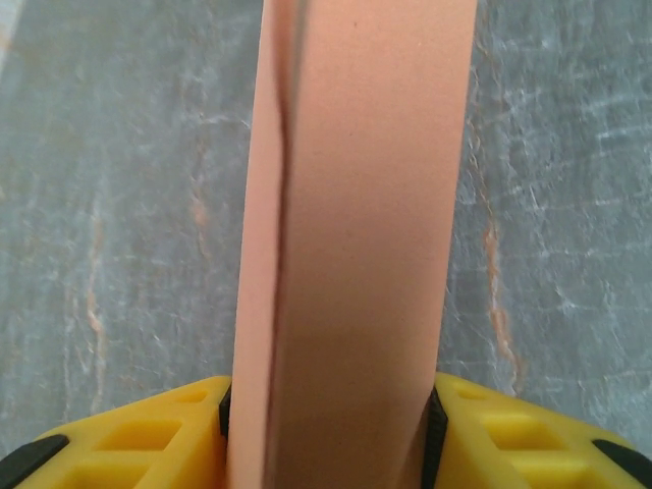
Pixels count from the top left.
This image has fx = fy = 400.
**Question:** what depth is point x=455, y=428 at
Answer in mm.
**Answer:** 66 mm

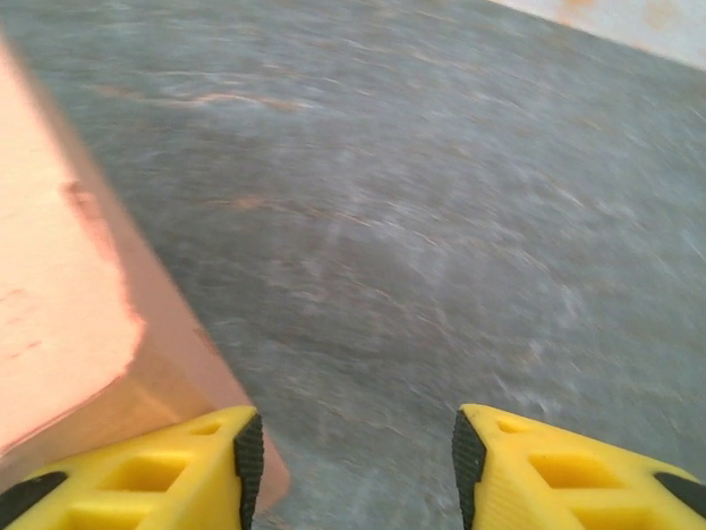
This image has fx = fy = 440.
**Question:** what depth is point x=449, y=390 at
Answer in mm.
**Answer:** 229 mm

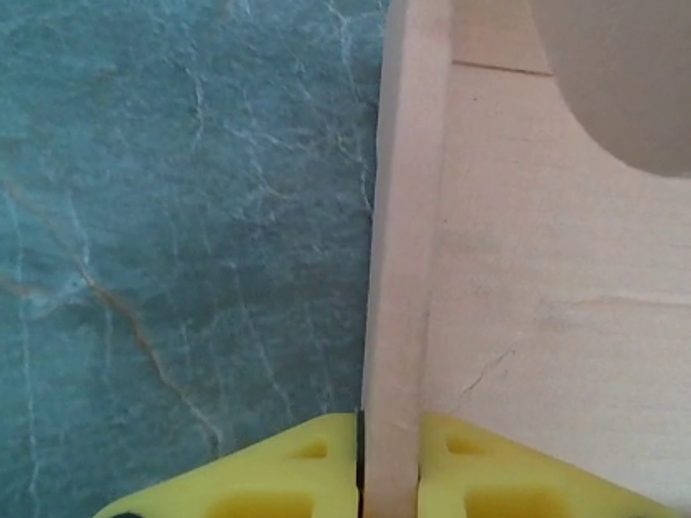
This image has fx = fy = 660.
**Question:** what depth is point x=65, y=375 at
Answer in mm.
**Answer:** 102 mm

